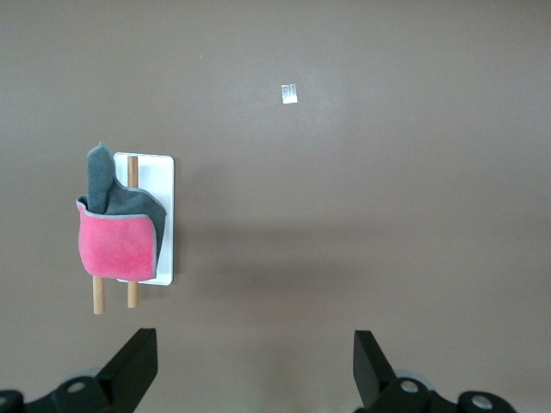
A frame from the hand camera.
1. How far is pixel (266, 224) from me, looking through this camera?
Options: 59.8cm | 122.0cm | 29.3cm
59.8cm
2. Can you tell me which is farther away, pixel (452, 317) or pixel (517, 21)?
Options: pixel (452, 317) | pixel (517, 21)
pixel (452, 317)
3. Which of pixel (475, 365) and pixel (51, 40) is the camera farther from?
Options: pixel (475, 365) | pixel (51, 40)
pixel (475, 365)
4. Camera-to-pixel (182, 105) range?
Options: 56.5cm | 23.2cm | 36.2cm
56.5cm
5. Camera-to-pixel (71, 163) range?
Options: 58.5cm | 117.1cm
58.5cm
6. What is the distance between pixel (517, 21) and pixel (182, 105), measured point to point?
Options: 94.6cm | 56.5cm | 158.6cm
56.5cm
